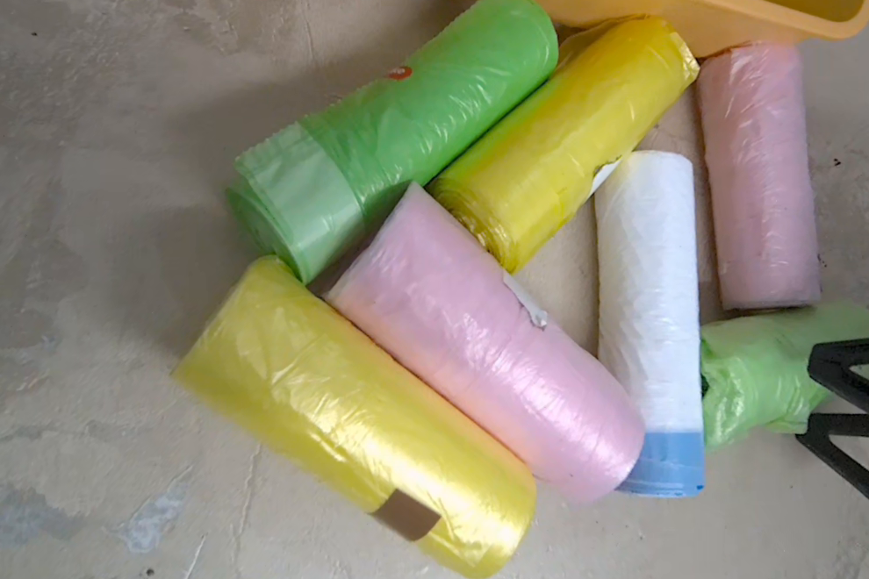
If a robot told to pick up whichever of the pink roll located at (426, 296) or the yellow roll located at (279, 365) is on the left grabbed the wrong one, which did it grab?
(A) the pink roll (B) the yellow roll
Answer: (A)
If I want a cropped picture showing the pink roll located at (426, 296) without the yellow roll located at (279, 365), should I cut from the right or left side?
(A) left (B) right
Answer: (A)
